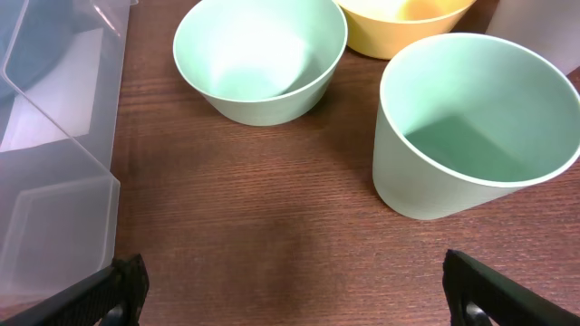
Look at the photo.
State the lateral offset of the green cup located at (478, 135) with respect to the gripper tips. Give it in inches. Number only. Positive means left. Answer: -4.2
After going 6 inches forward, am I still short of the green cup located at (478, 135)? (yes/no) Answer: No
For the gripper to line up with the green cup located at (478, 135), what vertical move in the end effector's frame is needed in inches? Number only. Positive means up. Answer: 0.6
